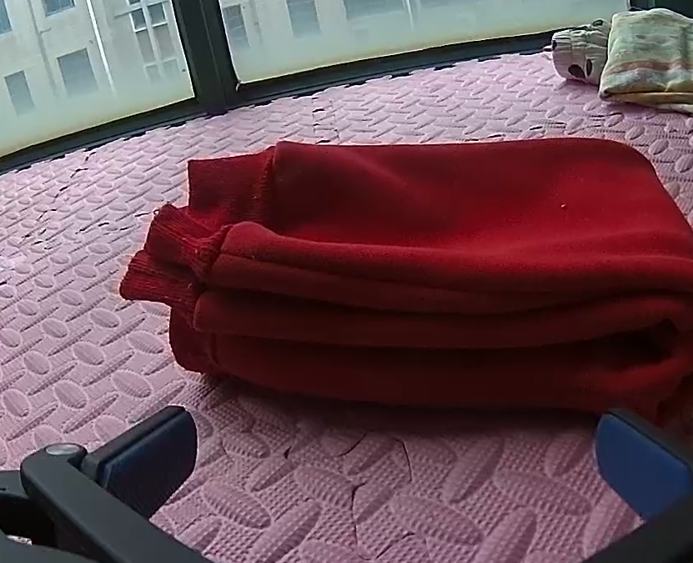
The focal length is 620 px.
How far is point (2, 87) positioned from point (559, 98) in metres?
0.732

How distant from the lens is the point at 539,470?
20.4cm

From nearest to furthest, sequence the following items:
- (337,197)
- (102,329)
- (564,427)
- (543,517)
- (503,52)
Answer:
(543,517) < (564,427) < (337,197) < (102,329) < (503,52)

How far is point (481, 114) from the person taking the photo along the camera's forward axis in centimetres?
54.8

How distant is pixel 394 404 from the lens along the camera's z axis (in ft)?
0.794

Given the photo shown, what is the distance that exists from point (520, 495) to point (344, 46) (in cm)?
68.7

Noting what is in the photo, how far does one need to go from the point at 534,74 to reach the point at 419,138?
20.8cm

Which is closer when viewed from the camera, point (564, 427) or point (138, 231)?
point (564, 427)

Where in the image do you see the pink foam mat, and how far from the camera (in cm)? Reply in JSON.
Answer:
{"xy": [480, 520], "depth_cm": 19.2}

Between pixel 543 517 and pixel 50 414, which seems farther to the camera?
pixel 50 414

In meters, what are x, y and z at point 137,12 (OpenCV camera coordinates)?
(-0.279, -0.346, 0.725)

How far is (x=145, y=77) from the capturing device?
0.770 metres

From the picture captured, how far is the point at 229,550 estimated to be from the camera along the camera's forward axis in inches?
7.95

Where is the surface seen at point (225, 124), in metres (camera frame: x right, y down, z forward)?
(-0.140, -0.178, 0.687)

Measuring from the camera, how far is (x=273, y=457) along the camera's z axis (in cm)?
23.9

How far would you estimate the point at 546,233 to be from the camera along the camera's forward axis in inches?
9.84

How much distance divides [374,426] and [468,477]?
48mm

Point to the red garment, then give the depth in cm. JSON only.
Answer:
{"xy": [439, 269], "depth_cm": 21.7}

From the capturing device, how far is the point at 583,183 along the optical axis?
11.03 inches
